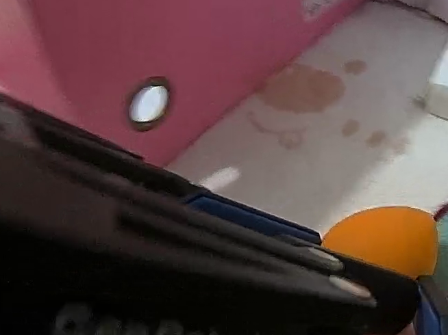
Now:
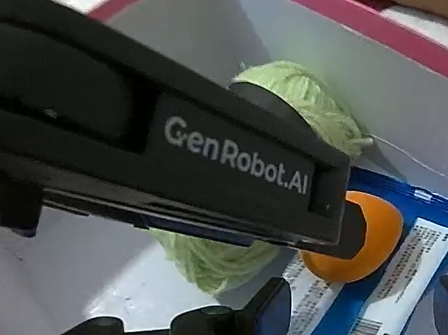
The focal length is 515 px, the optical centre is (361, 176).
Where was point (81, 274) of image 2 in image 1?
out of view
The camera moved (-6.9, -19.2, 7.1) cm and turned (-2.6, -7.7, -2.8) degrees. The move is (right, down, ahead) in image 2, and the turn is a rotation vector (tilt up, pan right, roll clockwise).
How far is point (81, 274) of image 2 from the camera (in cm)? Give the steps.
Same point in image 1: out of view, so can't triangulate
Estimated depth ≈ 24.2 cm
